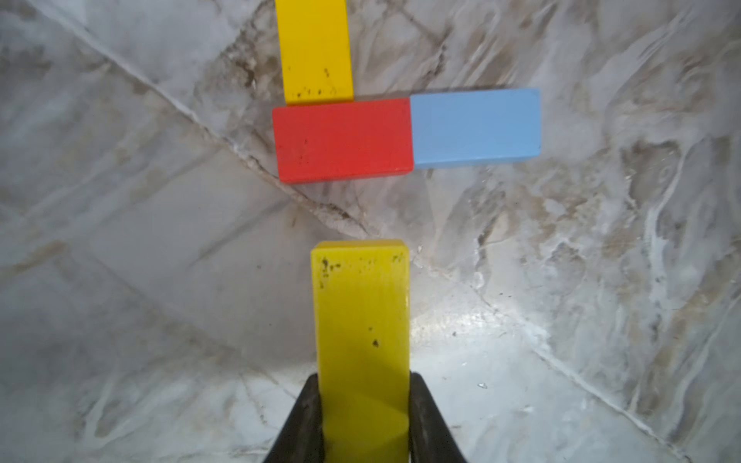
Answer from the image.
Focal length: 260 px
Q1. In this picture, how far from the camera is the light blue block at <476, 125>?
A1. 11.4 cm

Q2. Estimate the actual length of the light blue block at <476, 125>.
A2. 5.9 cm

Q3. Check which of the red block at <345, 140> and the long yellow block at <361, 312> is farther from the camera.
A3. the red block

